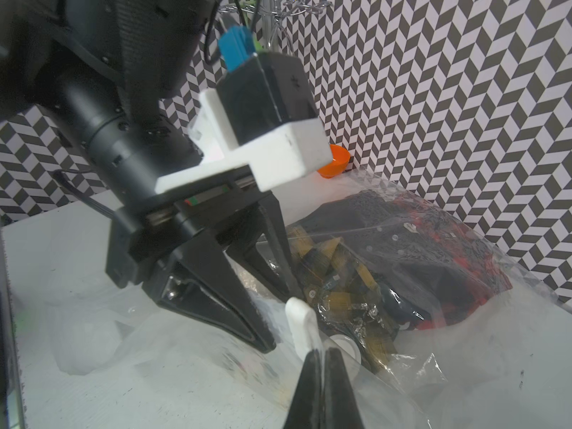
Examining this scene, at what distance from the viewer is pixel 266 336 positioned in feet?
0.461

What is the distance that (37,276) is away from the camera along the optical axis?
0.435 meters

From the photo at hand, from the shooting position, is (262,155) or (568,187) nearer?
(262,155)

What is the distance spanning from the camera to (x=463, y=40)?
0.396 metres

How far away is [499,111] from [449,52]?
0.431ft

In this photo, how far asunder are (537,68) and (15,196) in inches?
38.59

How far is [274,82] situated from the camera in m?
0.093

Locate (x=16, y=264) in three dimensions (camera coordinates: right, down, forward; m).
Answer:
(-0.472, 0.082, 0.453)

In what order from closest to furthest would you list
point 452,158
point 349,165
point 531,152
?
point 531,152 → point 452,158 → point 349,165

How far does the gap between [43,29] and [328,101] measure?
62.3cm

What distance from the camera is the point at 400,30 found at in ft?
1.524

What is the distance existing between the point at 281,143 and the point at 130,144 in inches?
3.85

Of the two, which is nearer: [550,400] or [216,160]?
[216,160]

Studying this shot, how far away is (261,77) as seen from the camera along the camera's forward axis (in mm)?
92

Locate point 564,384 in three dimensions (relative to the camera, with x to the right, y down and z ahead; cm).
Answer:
(41.7, 23.8, 32.5)

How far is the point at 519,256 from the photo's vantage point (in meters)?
0.450

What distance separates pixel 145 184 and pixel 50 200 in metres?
0.637

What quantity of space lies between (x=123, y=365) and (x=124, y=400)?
1.63 inches

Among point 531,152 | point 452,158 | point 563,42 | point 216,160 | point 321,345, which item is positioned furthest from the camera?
point 452,158

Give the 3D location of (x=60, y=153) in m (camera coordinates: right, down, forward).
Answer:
(-0.481, -0.122, 0.551)

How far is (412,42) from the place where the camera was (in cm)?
45.7

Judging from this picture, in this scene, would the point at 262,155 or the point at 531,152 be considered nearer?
the point at 262,155

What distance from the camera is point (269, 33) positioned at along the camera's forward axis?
61.8 cm
